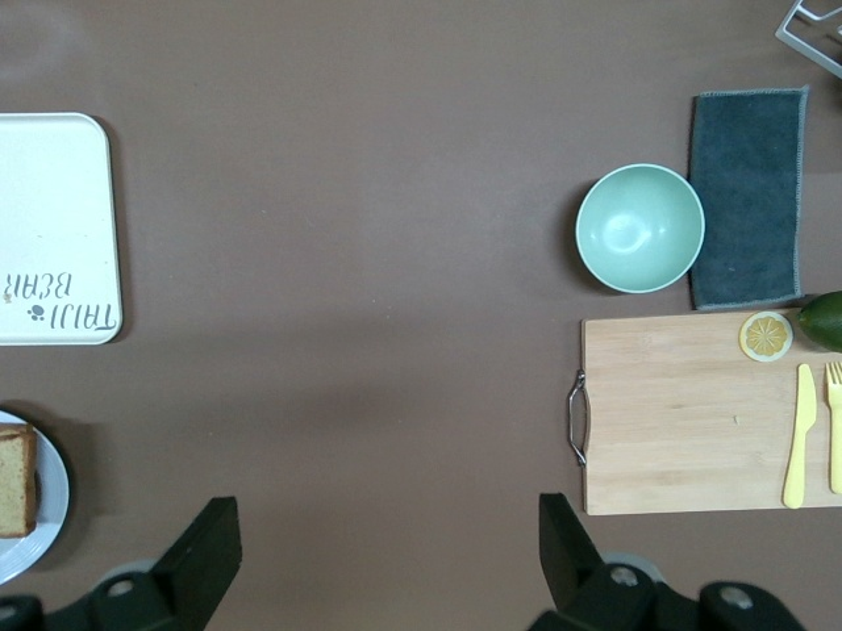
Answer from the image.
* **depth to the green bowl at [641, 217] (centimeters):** 56.3
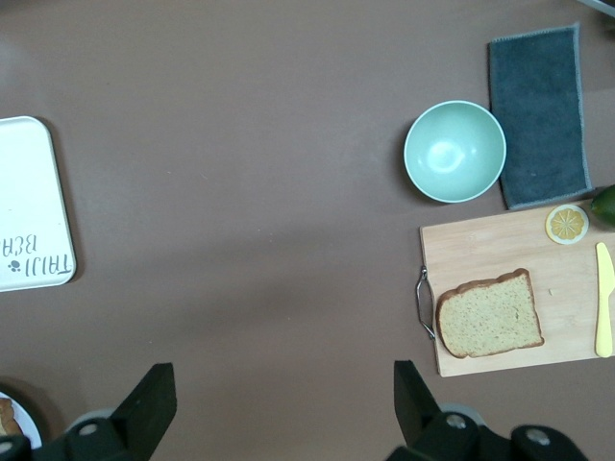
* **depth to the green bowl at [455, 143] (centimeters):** 52.5
